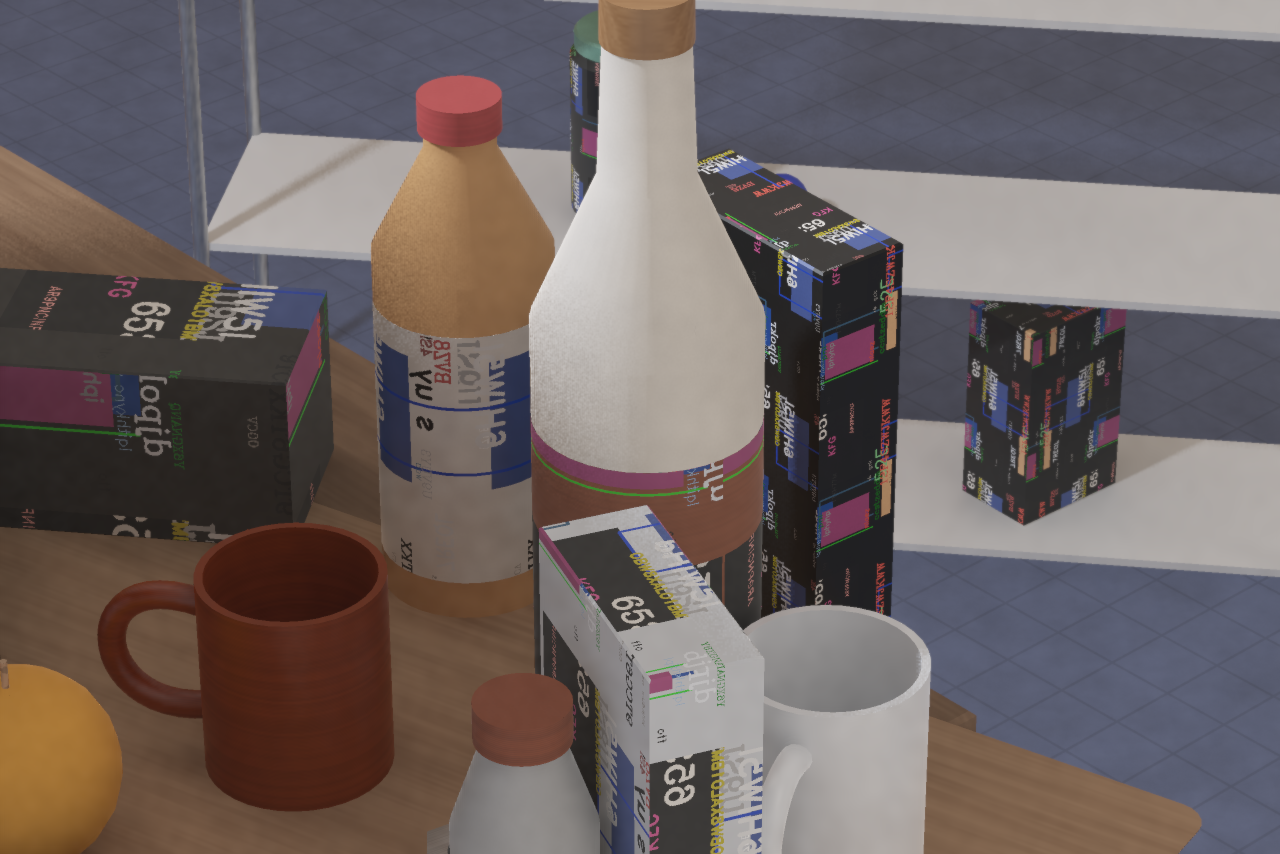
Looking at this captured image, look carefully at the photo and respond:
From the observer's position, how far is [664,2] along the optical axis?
129.4 cm

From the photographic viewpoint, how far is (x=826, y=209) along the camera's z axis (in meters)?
1.42

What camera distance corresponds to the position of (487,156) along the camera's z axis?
1.48m

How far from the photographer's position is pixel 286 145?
3.21 m

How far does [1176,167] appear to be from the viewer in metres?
3.65

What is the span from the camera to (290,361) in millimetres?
1567

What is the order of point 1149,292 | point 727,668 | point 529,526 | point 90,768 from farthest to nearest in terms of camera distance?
point 1149,292, point 529,526, point 90,768, point 727,668

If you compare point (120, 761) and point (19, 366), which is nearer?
point (120, 761)

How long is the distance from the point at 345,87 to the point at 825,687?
95.98 inches

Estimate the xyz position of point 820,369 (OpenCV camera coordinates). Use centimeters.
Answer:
(6.0, -1.9, 140.1)

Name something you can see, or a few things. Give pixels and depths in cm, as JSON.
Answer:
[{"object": "mug", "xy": [270, 676], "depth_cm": 141.7}]

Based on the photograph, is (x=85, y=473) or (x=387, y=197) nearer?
(x=85, y=473)

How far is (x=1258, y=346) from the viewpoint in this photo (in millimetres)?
3384

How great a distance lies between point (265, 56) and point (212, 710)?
96.65 inches

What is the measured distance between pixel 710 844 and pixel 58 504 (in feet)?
1.40

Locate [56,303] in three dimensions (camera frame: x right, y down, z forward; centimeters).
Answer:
(-22.1, -4.7, 160.6)

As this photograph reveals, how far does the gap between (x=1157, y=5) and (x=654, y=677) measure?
176.8 centimetres

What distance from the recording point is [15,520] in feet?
5.25
